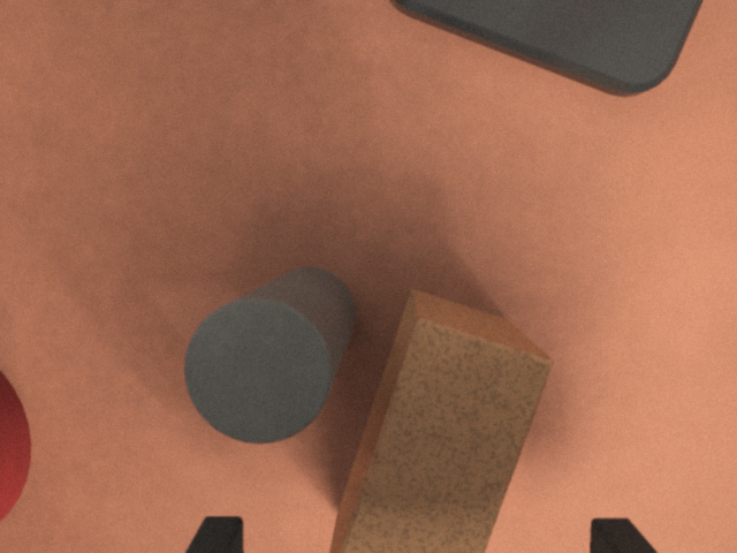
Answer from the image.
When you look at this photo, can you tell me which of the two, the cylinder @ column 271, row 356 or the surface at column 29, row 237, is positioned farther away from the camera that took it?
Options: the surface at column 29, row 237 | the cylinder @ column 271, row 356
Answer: the surface at column 29, row 237
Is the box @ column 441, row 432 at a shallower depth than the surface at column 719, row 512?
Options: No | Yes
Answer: Yes
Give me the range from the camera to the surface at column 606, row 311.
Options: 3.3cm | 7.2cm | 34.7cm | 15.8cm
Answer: 15.8cm
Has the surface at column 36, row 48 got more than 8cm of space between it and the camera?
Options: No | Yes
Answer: Yes
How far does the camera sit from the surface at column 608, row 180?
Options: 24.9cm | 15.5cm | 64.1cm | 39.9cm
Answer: 15.5cm
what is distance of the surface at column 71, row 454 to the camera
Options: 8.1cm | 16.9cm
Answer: 16.9cm
